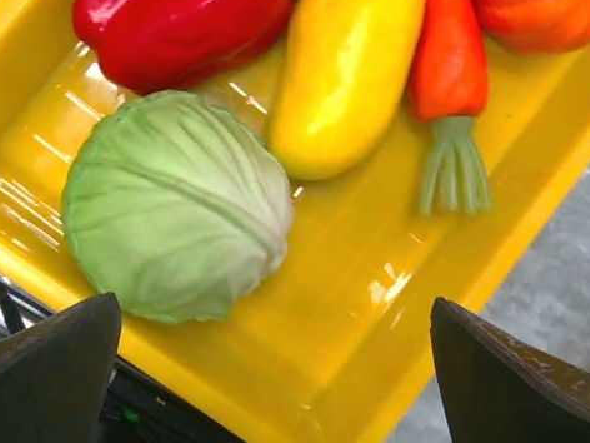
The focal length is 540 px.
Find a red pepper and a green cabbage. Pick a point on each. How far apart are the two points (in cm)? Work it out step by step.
Red pepper: at (181, 8), depth ≈ 21.8 cm
Green cabbage: at (178, 210), depth ≈ 20.4 cm
Offset in the image plane ≈ 8.3 cm
Depth offset = 21.8 − 20.4 = 1.4 cm
Distance = √(offset in the image plane² + depth offset²) = √(8.3² + 1.4²) = 8.4 cm
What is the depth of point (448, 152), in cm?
27.8
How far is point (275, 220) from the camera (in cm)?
22.7
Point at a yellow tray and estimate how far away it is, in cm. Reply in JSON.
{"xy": [306, 373], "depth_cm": 30.7}
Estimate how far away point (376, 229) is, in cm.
30.8
